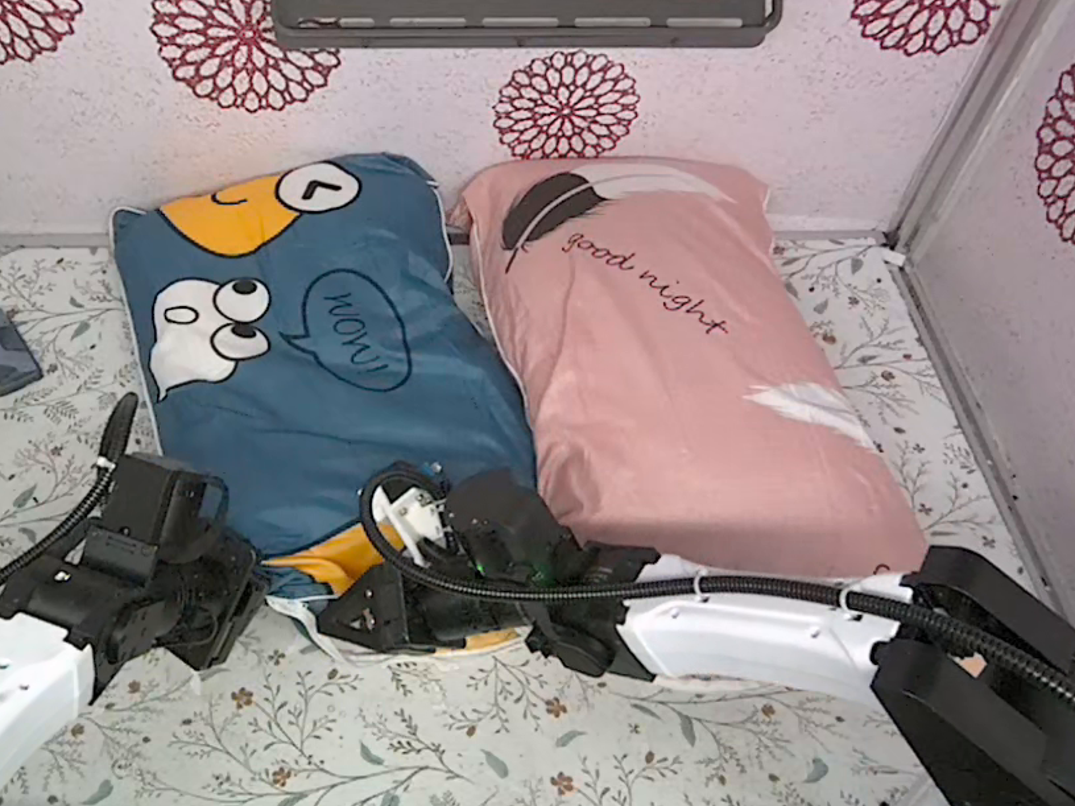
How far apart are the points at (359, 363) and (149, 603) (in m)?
0.454
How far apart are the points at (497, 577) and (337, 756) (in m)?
0.267
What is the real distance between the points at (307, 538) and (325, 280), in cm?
32.4
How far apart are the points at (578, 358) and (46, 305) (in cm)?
64.2
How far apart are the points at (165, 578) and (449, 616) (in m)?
0.208
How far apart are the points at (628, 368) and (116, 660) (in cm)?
54.7
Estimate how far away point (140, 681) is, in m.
0.886
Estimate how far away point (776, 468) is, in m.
0.862
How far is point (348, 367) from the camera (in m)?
1.029
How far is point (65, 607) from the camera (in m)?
0.578
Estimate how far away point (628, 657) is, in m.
0.627
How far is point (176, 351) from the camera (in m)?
1.037
